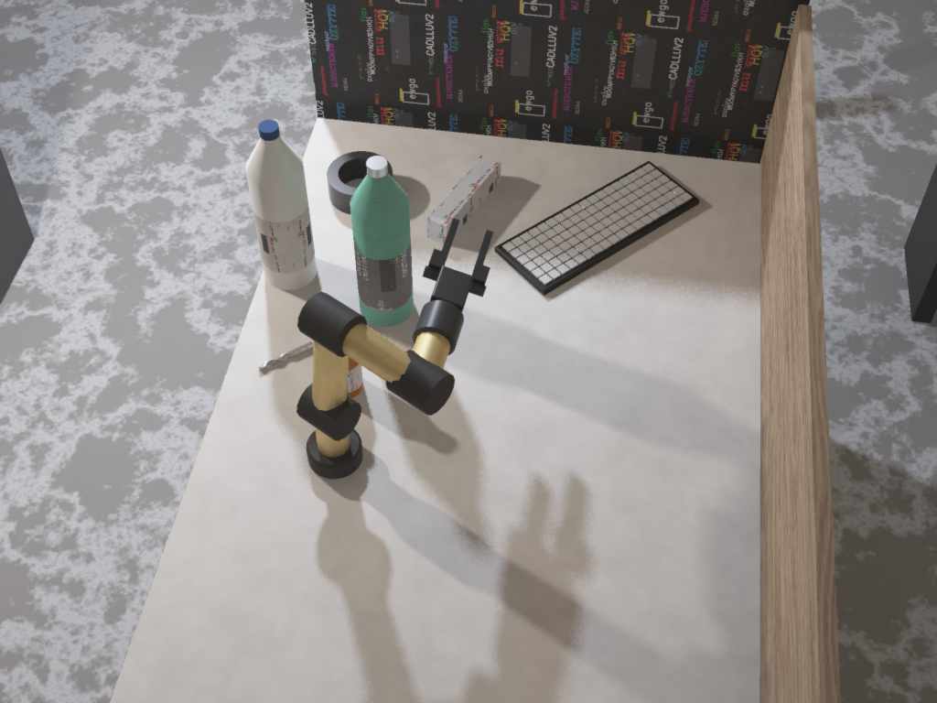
### Can you tell how far the bottle at (281,210) is from the camera, in metres? Number only.
1.91

### I'm trying to figure out if the surface at (396,366) or the surface at (587,197) is closer to the camera. Which?
surface at (396,366)

### Next: depth of the surface at (265,362) minus depth of the surface at (725,601). In metres, please. Number only.
0.25

### How far is the bottle at (281,210) away from the box at (464,198), in metres? Number only.
0.36

### Estimate the distance from the camera to the surface at (376,286). In metres, please. Number only.
1.92

### At what distance from the camera does the surface at (502,245) appear, in metres? Number only.
2.09

### Is the box at (464,198) more than 1 metre from where the picture was taken? Return a boolean.
true

### 3 metres: is the surface at (373,308) farther than that from the camera? Return a boolean.
false

